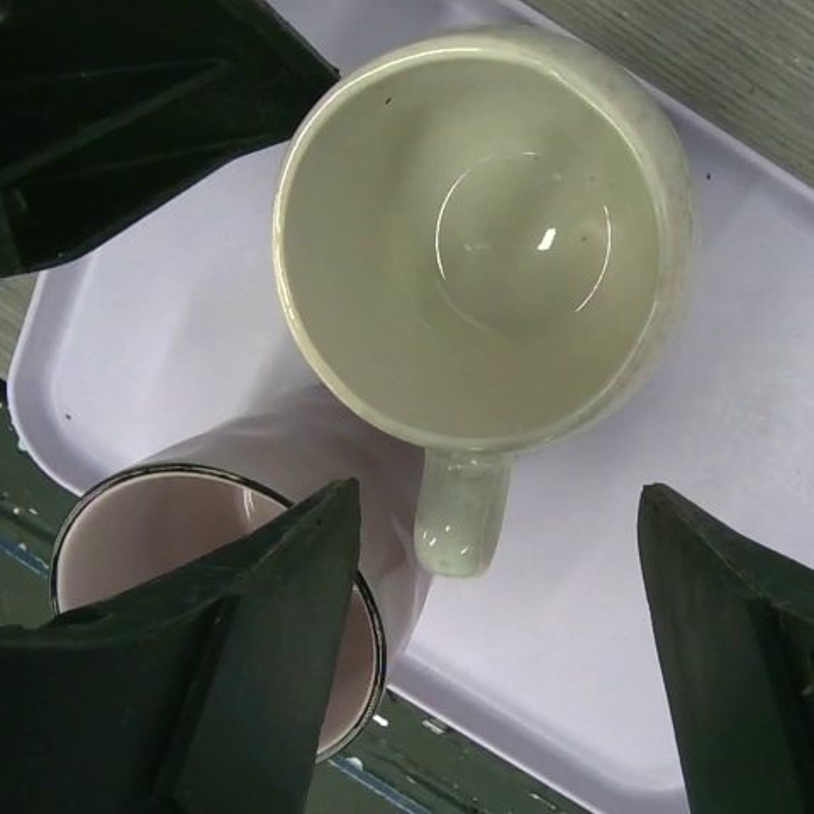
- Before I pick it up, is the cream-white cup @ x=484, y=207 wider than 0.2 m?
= nope
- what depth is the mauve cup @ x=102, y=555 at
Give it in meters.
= 0.17
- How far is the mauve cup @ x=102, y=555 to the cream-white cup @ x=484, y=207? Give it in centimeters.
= 14
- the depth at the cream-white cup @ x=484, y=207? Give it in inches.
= 8
